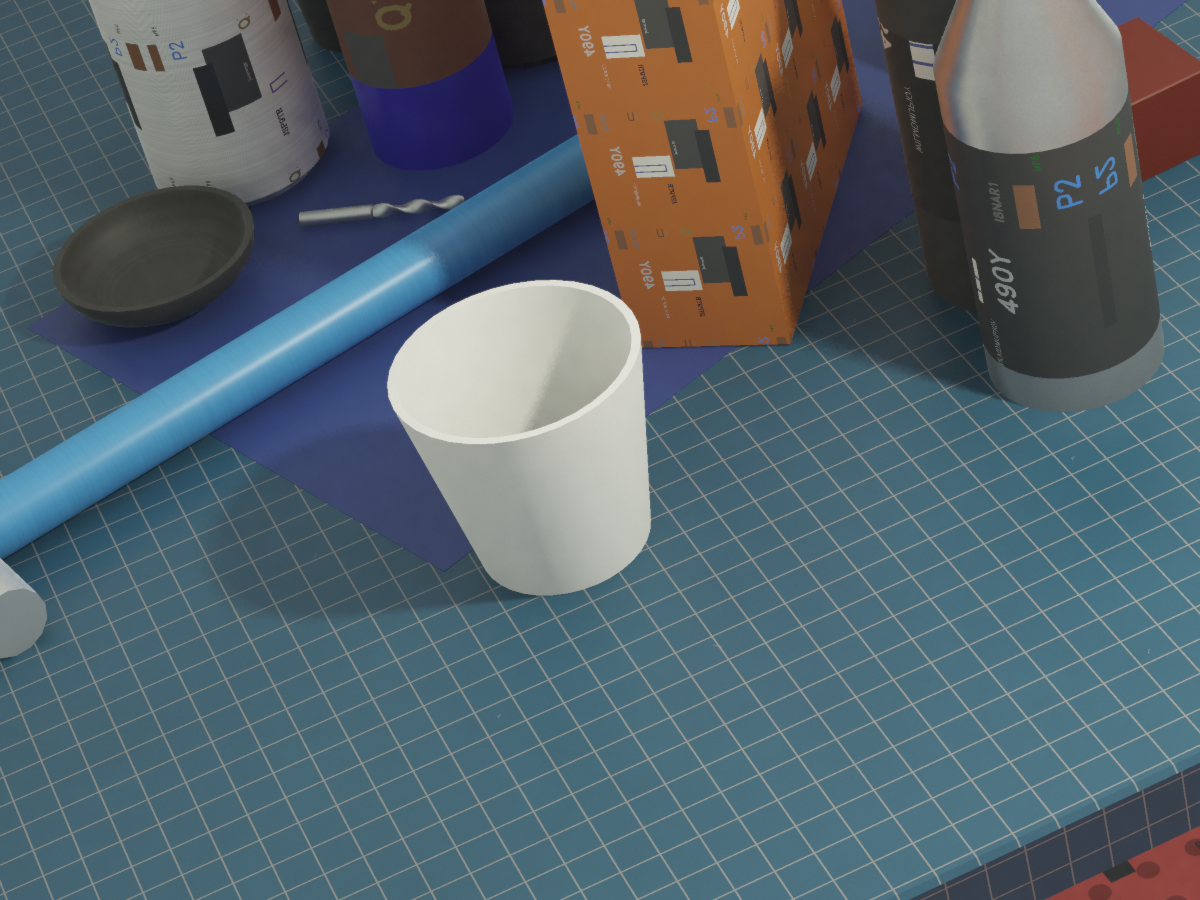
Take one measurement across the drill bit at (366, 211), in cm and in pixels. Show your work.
Real size ≈ 6.8 cm
Opposite edges: (298, 219), (464, 201)
Apparent size = √((464 - 298)² + (219 - 201)²) = 167 px
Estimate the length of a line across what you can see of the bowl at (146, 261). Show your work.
Real size ≈ 8.0 cm
Opposite edges: (61, 295), (252, 219)
Apparent size = √((252 - 61)² + (295 - 219)²) = 206 px
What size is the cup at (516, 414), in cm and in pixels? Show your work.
Real size ≈ 10.5 cm
Opposite edges: (509, 285), (527, 593)
Apparent size = √((527 - 509)² + (593 - 285)²) = 309 px
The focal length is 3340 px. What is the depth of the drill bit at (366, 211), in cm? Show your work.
Depth = focal length · real size / apparent size = 3340 · 6.8 / 167 = 136.0 cm
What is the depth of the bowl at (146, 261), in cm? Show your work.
Depth = focal length · real size / apparent size = 3340 · 8.0 / 206 = 129.7 cm
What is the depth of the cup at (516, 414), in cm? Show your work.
Depth = focal length · real size / apparent size = 3340 · 10.5 / 309 = 113.5 cm
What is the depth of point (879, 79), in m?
1.325
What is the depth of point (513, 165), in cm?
133.4
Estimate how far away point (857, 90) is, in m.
1.306
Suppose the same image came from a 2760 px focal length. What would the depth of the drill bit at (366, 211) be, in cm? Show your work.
Depth = focal length · real size / apparent size = 2760 · 6.8 / 167 = 112.4 cm
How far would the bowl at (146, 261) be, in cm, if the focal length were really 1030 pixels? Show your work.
Depth = focal length · real size / apparent size = 1030 · 8.0 / 206 = 40.0 cm
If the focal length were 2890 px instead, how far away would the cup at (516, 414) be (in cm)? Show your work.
Depth = focal length · real size / apparent size = 2890 · 10.5 / 309 = 98.2 cm
